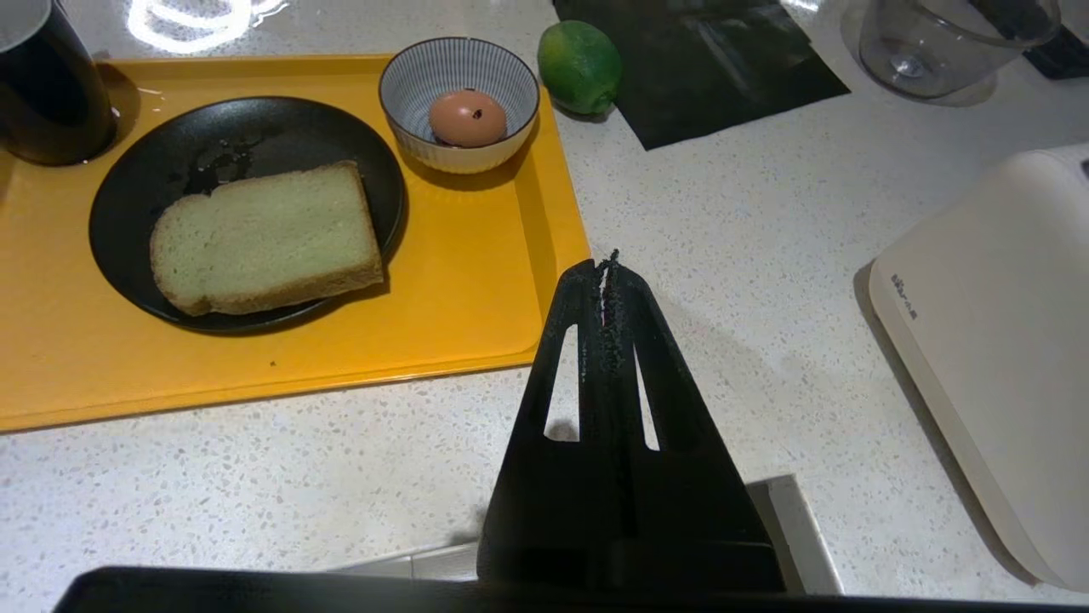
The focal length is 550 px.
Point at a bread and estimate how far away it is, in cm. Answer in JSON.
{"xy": [262, 245], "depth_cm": 34.9}
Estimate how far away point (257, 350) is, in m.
0.35
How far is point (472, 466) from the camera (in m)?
0.33
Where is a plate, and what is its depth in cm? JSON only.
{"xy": [248, 137], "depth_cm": 41.8}
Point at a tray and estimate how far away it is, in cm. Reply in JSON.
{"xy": [99, 363], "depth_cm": 33.1}
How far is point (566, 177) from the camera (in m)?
0.41
